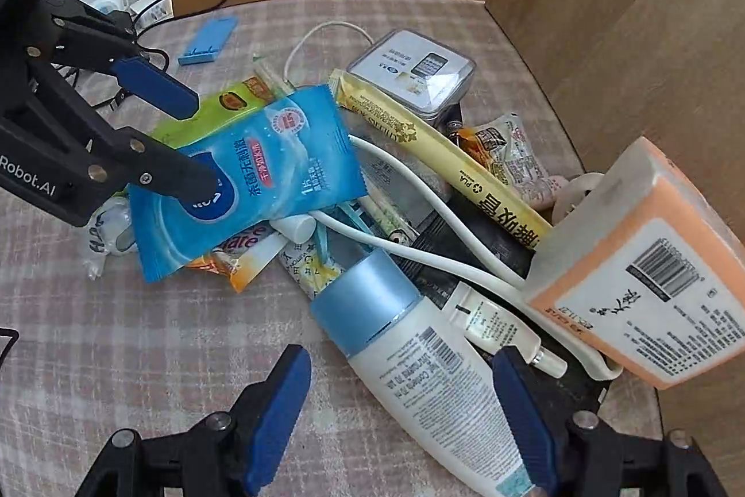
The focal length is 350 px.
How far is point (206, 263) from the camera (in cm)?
15.6
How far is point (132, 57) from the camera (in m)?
0.119
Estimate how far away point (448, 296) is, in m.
0.169
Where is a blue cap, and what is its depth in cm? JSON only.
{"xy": [372, 293], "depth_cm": 14.2}
